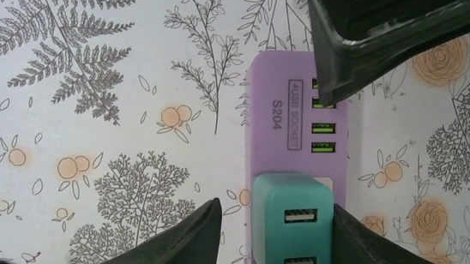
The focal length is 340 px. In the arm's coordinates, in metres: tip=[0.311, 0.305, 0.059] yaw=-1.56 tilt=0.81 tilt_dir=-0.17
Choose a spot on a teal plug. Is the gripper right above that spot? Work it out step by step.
Teal plug: at (292, 229)
Where the gripper would land: (272, 209)
Gap right in the image ≈ 0.002 m
Gap up in the image ≈ -0.001 m
Image right, in the arm's axes = (cos(yaw), sin(yaw)) = (cos(-1.56), sin(-1.56)) = (0.011, -1.000)
Image up, in the arm's axes = (-sin(yaw), cos(yaw)) = (1.000, 0.011)
Move = gap right · image right + gap up · image up = 0.002 · (0.011, -1.000) + (-0.001) · (1.000, 0.011) = (-0.001, -0.002) m
Target = tip + move = (0.311, 0.305) + (-0.001, -0.002) = (0.310, 0.303) m
Length of the move = √((-0.001)² + (-0.002)²) = 0.002 m
Lined up (within 0.02 m)? 0.002 < 0.02, so yes
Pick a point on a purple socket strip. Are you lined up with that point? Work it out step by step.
Purple socket strip: at (279, 108)
Where the gripper would land: (272, 209)
Gap right in the image ≈ 0.005 m
Gap up in the image ≈ 0.046 m
Image right, in the arm's axes = (cos(yaw), sin(yaw)) = (cos(-1.56), sin(-1.56)) = (0.011, -1.000)
Image up, in the arm's axes = (-sin(yaw), cos(yaw)) = (1.000, 0.011)
Move = gap right · image right + gap up · image up = 0.005 · (0.011, -1.000) + 0.046 · (1.000, 0.011) = (0.046, -0.004) m
Target = tip + move = (0.311, 0.305) + (0.046, -0.004) = (0.357, 0.301) m
Length of the move = √(0.046² + (-0.004)²) = 0.046 m
Lined up (within 0.02 m)? 0.046 ≥ 0.02, so no
